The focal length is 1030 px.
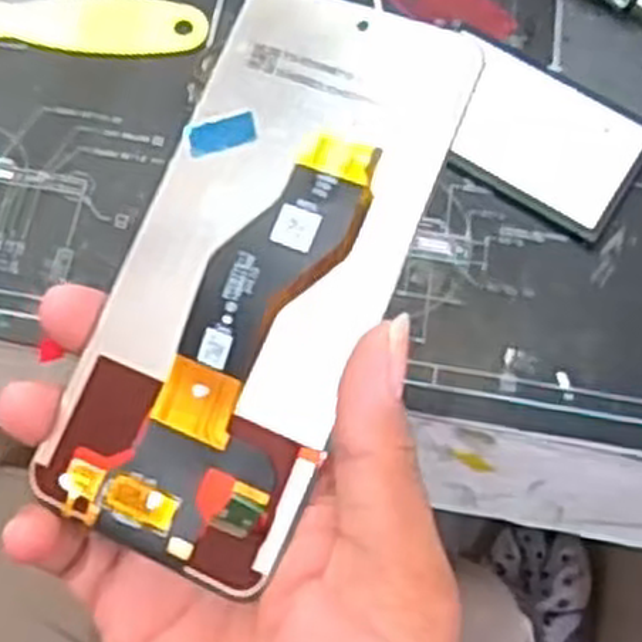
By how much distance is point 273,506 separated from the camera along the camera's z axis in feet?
0.87

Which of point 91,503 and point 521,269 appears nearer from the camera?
point 91,503

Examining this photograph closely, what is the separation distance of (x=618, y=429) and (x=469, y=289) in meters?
0.07

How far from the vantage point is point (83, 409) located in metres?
0.28

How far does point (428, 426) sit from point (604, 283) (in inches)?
3.41

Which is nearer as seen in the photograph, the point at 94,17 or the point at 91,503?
the point at 91,503

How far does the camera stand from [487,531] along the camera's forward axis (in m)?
1.12

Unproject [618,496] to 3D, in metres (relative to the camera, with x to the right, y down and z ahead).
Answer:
(0.118, 0.069, 0.423)

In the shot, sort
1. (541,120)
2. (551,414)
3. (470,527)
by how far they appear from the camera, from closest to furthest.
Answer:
(551,414) < (541,120) < (470,527)

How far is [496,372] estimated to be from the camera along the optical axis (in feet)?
1.24

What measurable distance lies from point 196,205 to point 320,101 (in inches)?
1.77

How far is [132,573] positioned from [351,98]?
5.70 inches

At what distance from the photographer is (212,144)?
28.7cm

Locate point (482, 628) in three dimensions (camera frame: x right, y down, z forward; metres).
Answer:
(0.085, 0.163, 0.570)

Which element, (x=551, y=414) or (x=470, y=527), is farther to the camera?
(x=470, y=527)

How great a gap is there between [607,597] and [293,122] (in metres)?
0.92

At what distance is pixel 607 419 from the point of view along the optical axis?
1.234 feet

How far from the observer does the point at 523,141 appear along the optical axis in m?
0.41

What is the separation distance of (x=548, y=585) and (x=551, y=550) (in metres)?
0.04

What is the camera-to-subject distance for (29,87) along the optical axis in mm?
411

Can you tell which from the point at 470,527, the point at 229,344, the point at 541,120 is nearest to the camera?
the point at 229,344

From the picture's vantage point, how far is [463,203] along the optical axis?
15.84 inches

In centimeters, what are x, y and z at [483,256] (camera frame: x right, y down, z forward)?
(6.2, -2.5, 39.4)
